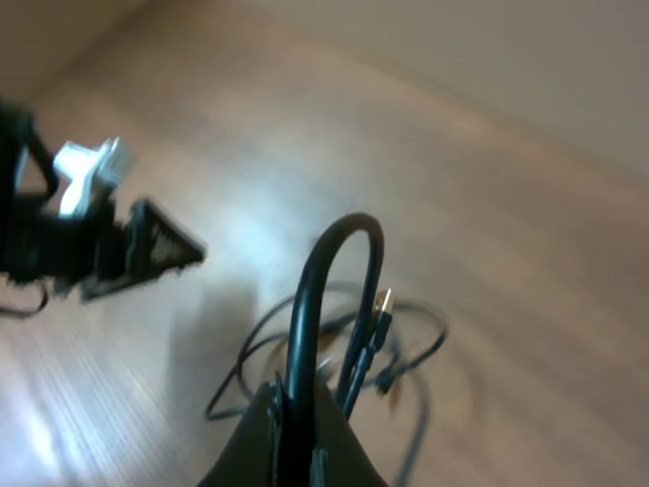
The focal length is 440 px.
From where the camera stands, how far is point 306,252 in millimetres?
522

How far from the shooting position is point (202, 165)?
0.606 meters

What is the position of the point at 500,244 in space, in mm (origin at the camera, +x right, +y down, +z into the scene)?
(190, 1, 487)

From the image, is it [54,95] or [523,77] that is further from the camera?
[54,95]

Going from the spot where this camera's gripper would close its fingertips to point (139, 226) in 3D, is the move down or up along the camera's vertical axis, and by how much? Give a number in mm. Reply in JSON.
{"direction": "up", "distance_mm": 48}

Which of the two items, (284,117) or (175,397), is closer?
(175,397)

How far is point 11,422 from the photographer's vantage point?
0.493 m

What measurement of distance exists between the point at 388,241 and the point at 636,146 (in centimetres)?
26.3

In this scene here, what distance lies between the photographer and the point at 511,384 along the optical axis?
16.85 inches

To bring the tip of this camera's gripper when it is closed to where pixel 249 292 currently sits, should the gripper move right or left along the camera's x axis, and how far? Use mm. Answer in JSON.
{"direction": "left", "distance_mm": 82}

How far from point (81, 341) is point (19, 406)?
102mm

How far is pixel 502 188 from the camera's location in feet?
1.689

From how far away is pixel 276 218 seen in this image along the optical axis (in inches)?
21.66

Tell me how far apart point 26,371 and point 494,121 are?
65.9cm

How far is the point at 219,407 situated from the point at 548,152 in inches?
18.50

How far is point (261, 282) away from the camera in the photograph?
0.516 metres

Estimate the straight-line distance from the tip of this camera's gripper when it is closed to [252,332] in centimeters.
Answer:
40.9

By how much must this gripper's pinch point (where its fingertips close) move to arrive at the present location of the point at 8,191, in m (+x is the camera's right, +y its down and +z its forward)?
(-0.210, -0.070, 0.190)

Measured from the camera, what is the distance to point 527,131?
0.536 m

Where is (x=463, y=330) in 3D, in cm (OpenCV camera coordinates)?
(14.0, 8.9, 45.6)

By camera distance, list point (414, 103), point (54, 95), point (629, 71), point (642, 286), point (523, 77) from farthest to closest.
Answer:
1. point (54, 95)
2. point (414, 103)
3. point (523, 77)
4. point (642, 286)
5. point (629, 71)

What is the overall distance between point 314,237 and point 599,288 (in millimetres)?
301

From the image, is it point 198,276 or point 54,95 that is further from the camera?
point 54,95

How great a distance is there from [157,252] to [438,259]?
0.979 ft

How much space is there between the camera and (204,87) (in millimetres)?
673

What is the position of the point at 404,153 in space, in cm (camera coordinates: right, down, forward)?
(10.0, -11.3, 55.7)

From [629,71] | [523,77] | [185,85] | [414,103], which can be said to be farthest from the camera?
[185,85]
